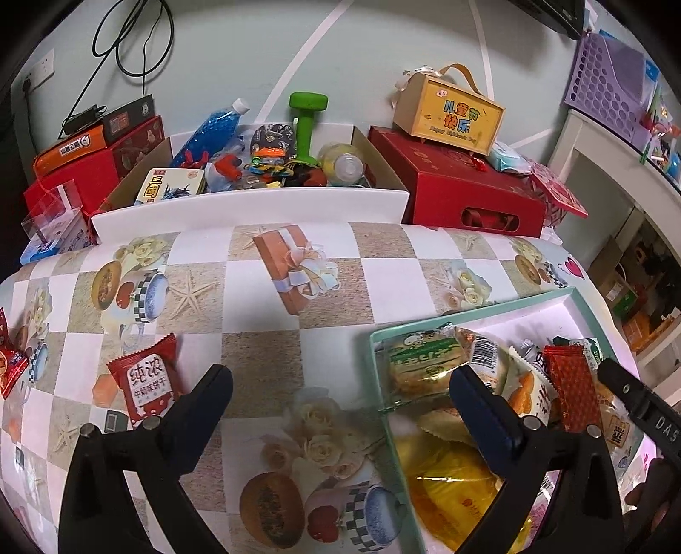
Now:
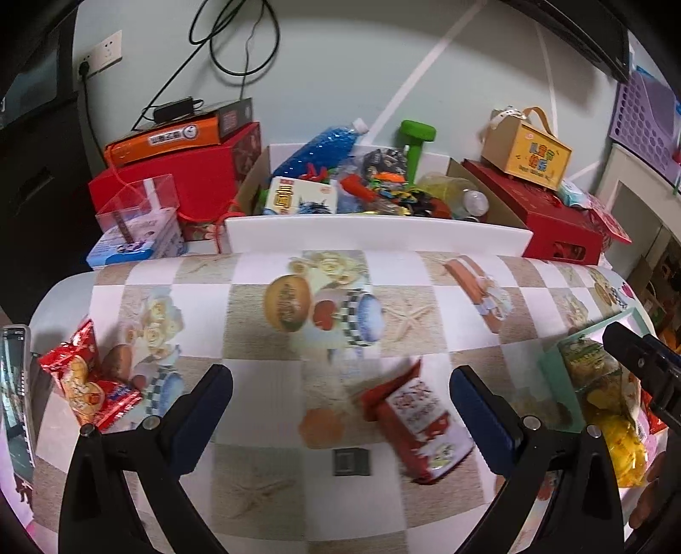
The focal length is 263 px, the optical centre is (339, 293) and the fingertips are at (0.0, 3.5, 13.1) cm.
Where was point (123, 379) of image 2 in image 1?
[21, 351]
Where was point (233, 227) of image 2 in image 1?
[96, 222]
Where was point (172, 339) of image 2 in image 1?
[46, 318]
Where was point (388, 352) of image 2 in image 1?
[162, 329]
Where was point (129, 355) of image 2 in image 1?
[26, 333]
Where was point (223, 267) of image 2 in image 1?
[78, 259]
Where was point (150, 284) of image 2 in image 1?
[41, 277]
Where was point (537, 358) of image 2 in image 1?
[361, 350]
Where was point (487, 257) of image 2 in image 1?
[332, 225]
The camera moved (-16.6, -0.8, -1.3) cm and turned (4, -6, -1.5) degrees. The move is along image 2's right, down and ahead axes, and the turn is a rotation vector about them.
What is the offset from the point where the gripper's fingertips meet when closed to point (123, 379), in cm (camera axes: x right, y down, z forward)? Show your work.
Match in image 1: (21, 351)
Lens distortion: too large to triangulate
Depth by eye ≈ 15.9 cm
Right of the camera ≈ -18.5 cm
Down from the camera ≈ 7.4 cm
Offset = (right, down, depth) − fingertips = (-18.5, 7.4, 15.9) − (0.0, 3.5, 13.1) = (-18.5, 3.9, 2.8) cm
If I closed now, would that point be between the fingertips? no
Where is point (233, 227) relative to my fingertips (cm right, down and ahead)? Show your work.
Match in image 1: (96, 222)
Lens distortion: too large to triangulate
Depth by eye ≈ 26.5 cm
Right of the camera ≈ -11.7 cm
Down from the camera ≈ -7.2 cm
Offset = (right, down, depth) − fingertips = (-11.7, -7.2, 26.5) − (0.0, 3.5, 13.1) = (-11.7, -10.7, 13.4) cm
If I closed now, would that point be between the fingertips? no
